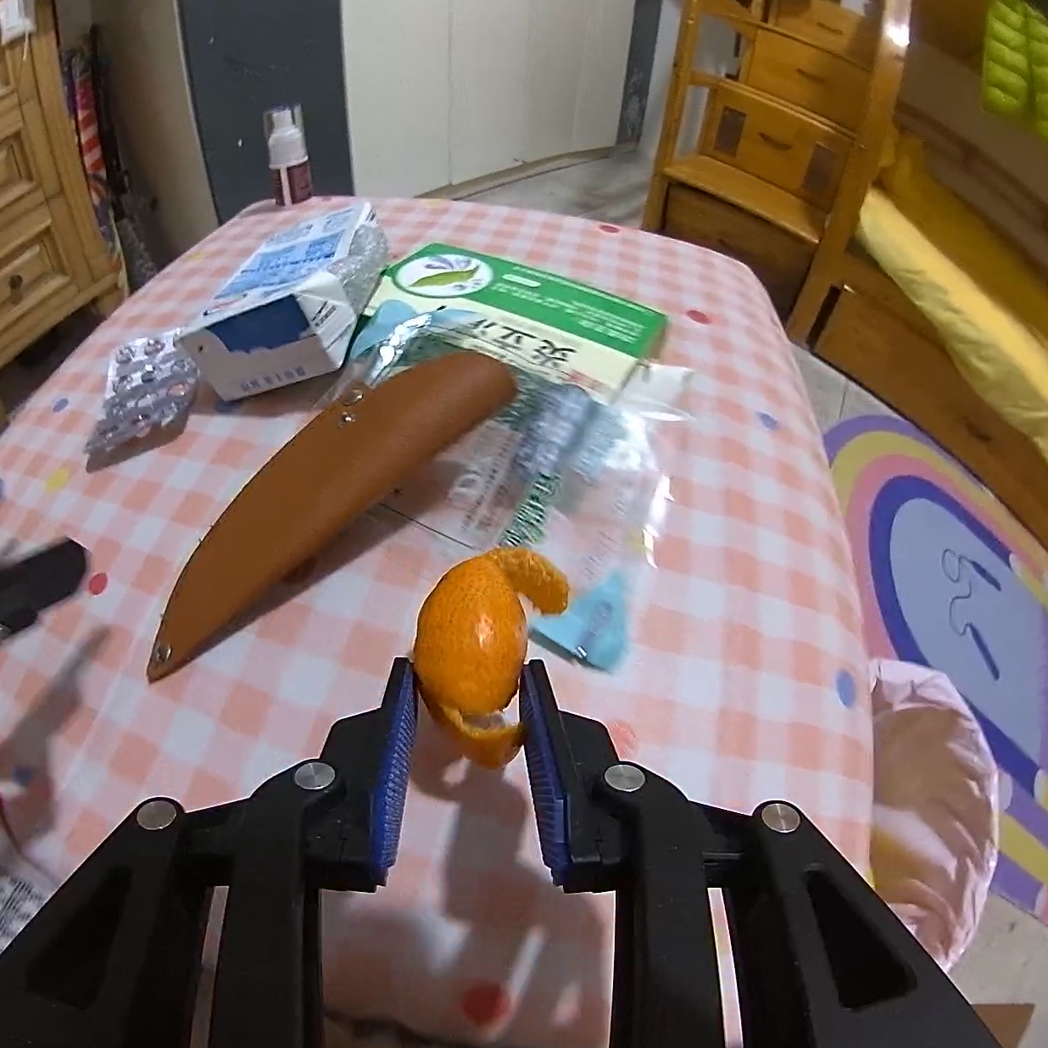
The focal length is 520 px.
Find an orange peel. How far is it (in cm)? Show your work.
Pixel: (470, 621)
Endpoints: (417, 628), (522, 663)
Size in pixels = sqrt((522 - 417)^2 + (663 - 628)^2) = 111 px
Actual size: about 2.5 cm
Depth = focal length * actual size / size in pixels = 520 * 2.5 / 111 = 11.7 cm
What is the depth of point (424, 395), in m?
0.154
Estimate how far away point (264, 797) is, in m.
0.069
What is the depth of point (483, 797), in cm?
13.0
